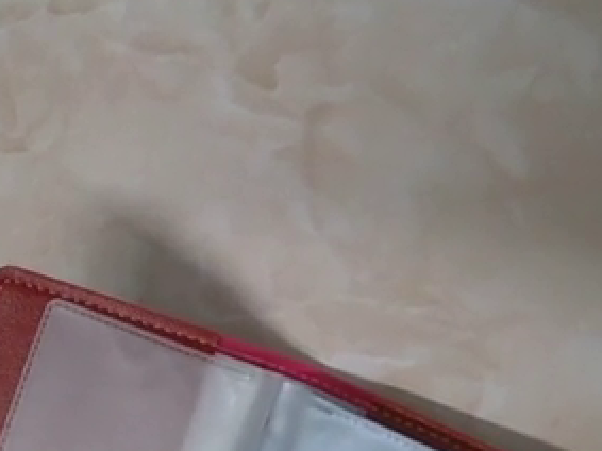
Q: Please tell me the depth of the point at x=486, y=130 as seen from the camera.
A: 19.8 cm
Q: Find the depth of the point at x=201, y=230.
A: 22.7 cm
Q: How far away from the viewer does the point at x=45, y=135 sit?
A: 25.5 cm
